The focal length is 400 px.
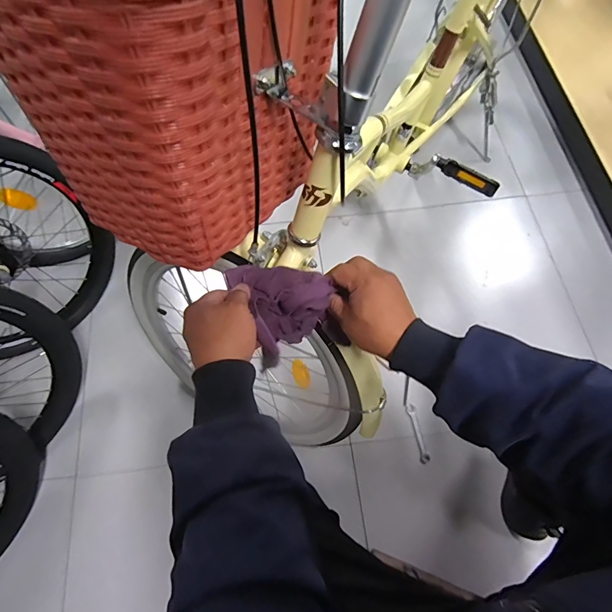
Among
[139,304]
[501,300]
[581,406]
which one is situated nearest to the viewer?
[581,406]

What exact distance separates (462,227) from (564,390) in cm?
83.1

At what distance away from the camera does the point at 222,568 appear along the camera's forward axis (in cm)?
27.3

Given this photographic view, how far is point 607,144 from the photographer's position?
42.10 inches

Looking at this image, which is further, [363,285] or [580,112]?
[580,112]

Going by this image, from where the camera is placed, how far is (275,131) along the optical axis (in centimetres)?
41.6

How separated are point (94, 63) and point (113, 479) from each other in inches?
34.70

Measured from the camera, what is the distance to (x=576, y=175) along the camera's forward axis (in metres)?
1.118

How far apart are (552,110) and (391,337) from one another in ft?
3.863

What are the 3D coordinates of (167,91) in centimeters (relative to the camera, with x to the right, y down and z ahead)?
(-9.3, -14.4, 26.3)

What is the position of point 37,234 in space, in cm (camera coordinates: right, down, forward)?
(-59.9, -15.9, 85.8)

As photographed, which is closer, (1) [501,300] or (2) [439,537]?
(2) [439,537]

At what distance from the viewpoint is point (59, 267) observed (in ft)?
2.875

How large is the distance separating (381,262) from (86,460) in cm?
81.9

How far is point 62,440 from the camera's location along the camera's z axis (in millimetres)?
834

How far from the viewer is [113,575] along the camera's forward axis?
813mm

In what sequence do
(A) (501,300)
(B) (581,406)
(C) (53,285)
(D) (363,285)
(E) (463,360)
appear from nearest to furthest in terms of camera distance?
1. (B) (581,406)
2. (E) (463,360)
3. (D) (363,285)
4. (C) (53,285)
5. (A) (501,300)

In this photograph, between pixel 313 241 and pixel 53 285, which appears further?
pixel 53 285

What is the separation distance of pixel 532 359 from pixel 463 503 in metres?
0.588

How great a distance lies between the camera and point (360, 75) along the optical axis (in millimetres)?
326

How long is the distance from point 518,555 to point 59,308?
109.0cm

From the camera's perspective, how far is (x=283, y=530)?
1.019ft

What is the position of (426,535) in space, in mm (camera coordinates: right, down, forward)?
(245, 470, 817)
